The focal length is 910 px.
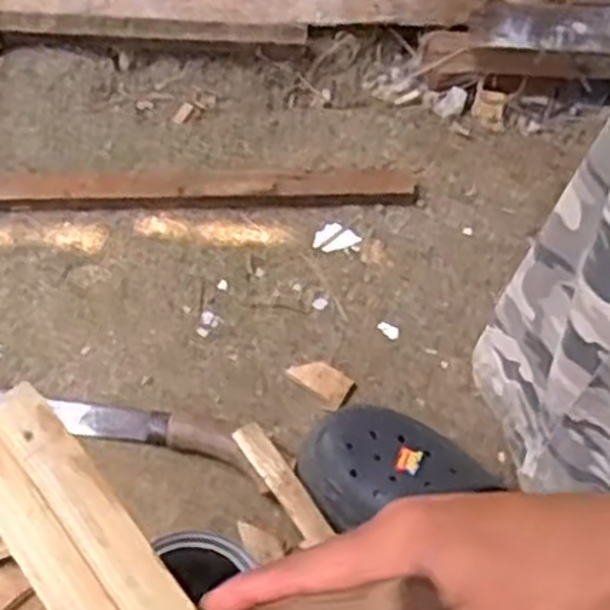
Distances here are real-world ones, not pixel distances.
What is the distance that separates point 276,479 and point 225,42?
0.514 meters

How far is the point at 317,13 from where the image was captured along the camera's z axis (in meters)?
1.026

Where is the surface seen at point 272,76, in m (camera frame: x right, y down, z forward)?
(-0.036, -0.252, 1.029)

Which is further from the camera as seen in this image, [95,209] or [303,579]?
[95,209]

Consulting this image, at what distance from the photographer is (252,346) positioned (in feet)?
2.781

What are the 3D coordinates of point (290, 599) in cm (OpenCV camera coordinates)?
(-0.5, 10.4, 31.6)

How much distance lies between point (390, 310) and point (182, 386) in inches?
8.28

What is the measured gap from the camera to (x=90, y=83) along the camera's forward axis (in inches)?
39.44

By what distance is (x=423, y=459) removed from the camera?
72.3cm

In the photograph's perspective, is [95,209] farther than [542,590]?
Yes

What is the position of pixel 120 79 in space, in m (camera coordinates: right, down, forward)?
(-0.201, -0.245, 1.012)

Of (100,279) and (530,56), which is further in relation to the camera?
(530,56)

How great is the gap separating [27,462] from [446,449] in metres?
0.373

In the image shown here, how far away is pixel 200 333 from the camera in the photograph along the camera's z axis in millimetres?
849

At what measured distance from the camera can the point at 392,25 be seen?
103.1 cm

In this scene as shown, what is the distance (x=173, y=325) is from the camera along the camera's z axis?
2.790 feet

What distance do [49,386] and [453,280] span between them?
1.297ft

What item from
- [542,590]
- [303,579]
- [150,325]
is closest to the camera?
[542,590]

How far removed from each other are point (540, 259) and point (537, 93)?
0.473 m

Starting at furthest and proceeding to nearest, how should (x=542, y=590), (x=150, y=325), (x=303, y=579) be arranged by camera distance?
(x=150, y=325) > (x=303, y=579) > (x=542, y=590)

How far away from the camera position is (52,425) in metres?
0.485

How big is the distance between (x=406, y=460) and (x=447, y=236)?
0.934 feet

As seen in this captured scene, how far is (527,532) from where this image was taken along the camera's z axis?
285mm
